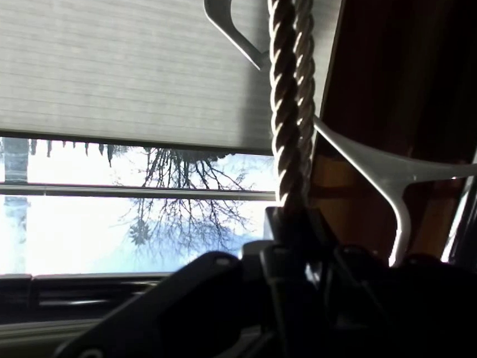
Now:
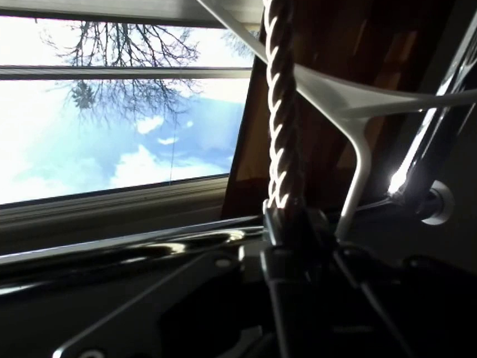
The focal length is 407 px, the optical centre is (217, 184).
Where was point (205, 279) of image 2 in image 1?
on the gripper
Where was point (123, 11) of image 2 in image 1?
[193, 140]
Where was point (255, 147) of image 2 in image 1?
hidden
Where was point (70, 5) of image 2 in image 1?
[151, 135]
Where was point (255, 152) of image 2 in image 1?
hidden
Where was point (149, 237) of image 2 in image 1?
hidden
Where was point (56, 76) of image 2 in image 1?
[129, 195]
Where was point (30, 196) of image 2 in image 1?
hidden
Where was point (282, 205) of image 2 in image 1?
moved
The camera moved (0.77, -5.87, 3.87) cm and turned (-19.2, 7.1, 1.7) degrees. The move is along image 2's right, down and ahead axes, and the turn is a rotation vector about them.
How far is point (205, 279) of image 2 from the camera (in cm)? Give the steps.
Match in image 1: it moves with the camera, so can't triangulate
Depth by eye ≈ 10.9 cm
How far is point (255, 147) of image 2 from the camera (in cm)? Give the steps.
Match in image 1: hidden, so can't triangulate
Depth by eye ≈ 93.7 cm
